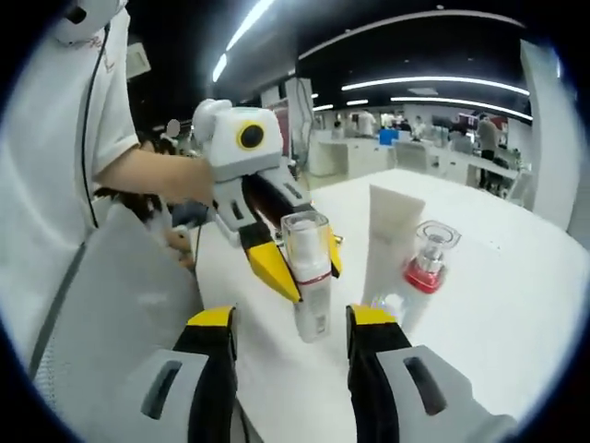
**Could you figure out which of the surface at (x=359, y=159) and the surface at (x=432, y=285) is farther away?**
the surface at (x=359, y=159)

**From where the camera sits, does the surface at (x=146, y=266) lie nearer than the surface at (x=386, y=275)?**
no

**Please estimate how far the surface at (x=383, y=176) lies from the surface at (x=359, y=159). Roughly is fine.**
roughly 208 cm

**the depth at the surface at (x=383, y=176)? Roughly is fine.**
roughly 91 cm

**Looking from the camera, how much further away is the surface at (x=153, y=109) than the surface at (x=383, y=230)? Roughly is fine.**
roughly 277 cm

